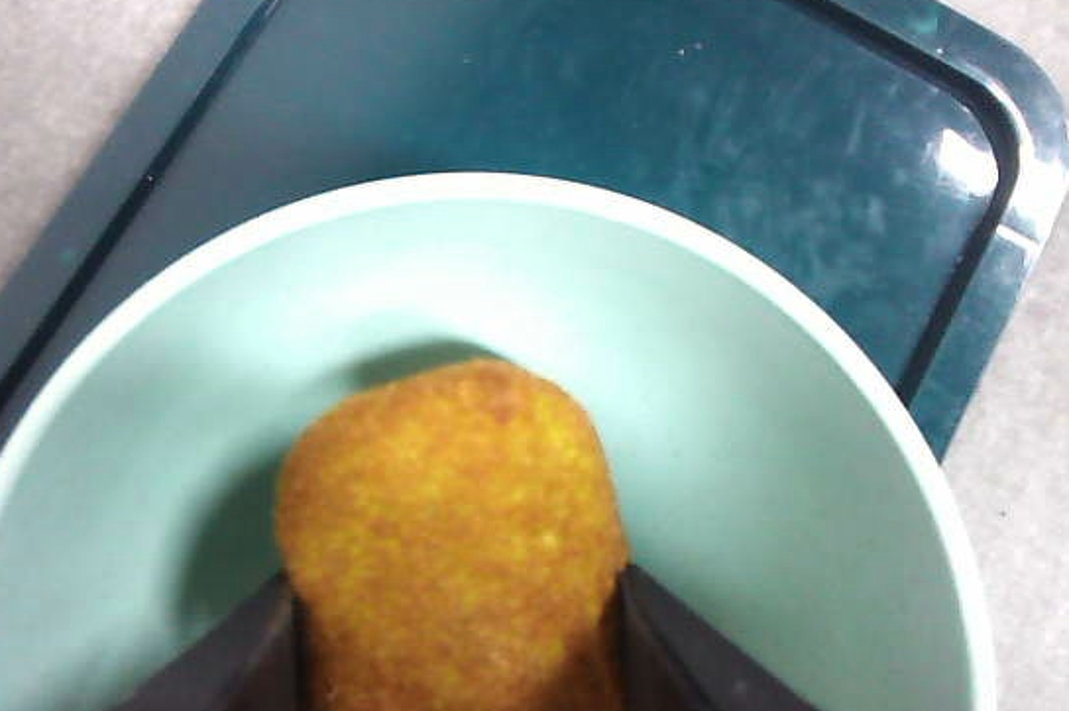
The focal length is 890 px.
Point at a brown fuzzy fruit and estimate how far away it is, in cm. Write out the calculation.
Pixel: (458, 558)
Opposite edges: (302, 612), (615, 600)
Size in pixels = sqrt((615 - 302)^2 + (612 - 600)^2) = 313 px
True size ≈ 3.9 cm
Depth = focal length * true size / size in pixels = 890 * 3.9 / 313 = 11.1 cm
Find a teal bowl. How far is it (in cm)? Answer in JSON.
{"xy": [804, 478], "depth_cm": 12.4}
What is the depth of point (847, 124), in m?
0.178
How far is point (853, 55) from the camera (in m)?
0.180
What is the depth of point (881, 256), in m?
0.173
